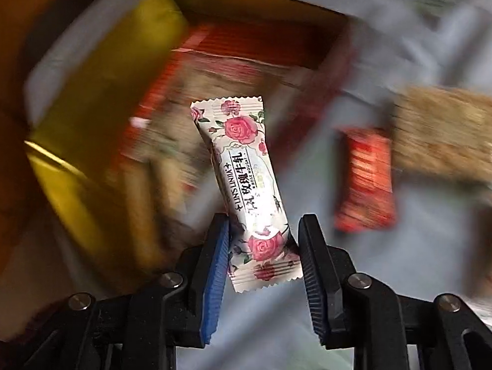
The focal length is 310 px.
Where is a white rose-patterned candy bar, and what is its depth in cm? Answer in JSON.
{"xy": [243, 177], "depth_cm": 11.6}
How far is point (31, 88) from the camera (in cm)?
41.8
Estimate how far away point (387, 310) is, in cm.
6.4
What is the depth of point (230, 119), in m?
0.128
